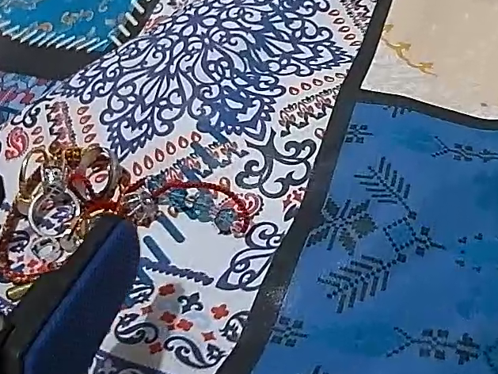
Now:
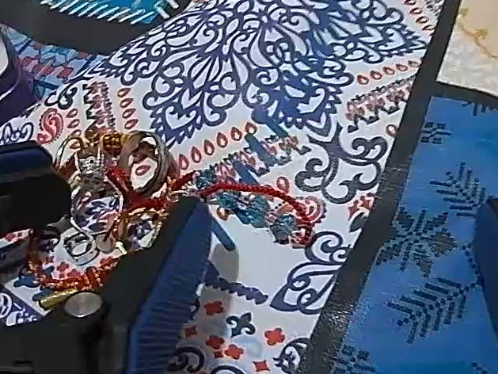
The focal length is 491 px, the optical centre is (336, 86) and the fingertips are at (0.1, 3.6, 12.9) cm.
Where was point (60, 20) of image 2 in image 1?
[21, 49]
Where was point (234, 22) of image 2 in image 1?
[180, 45]
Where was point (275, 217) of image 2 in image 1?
[218, 211]
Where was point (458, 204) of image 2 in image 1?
[379, 193]
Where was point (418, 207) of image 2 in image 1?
[343, 197]
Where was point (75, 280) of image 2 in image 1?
[43, 275]
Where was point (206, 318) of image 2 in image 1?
[160, 298]
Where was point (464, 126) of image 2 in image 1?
[384, 126]
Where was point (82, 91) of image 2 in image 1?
[45, 110]
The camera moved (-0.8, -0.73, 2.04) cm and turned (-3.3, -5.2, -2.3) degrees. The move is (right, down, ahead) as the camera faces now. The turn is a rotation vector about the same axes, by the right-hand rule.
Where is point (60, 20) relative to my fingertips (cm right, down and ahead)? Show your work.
Match in image 1: (21, 49)
Lens distortion: too large to triangulate
Depth ≈ 28.8 cm
Right of the camera ≈ -18.4 cm
Down from the camera ≈ -4.4 cm
From the fingertips = (right, down, depth) - fingertips = (-18.4, -4.4, 28.8) - (0.1, 3.6, 12.9) = (-18.5, -8.0, 15.9) cm
Between the fingers? no
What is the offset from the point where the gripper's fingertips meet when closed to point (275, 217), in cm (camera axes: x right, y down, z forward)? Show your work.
Match in image 1: (218, 211)
Lens distortion: small
Without the rotation = (218, 211) rotated by (3.3, 5.2, 2.3) degrees = (261, 176)
Parallax in y = 176 - 217 = -41 px
Pixels from centre = 176 - 86 = 90 px
Depth = (focal length * move down - pixels from centre * move ahead) / parallax = (491 * (-0.73) - 90 * 2.04) / (-41) = (-358.43 - 183.6) / (-41) = -542.03 / (-41) = 13.2 cm
Right of the camera = (x - centre x) * depth / focal length = (275 - 336) * 13.2 / 491 = -1.6 cm
Down from the camera = (y - centre y) * depth / focal length = (217 - 86) * 13.2 / 491 = 3.5 cm
From the fingertips = (right, down, depth) - fingertips = (-1.6, 3.5, 13.2) - (0.1, 3.6, 12.9) = (-1.7, -0.1, 0.3) cm
Between the fingers? yes
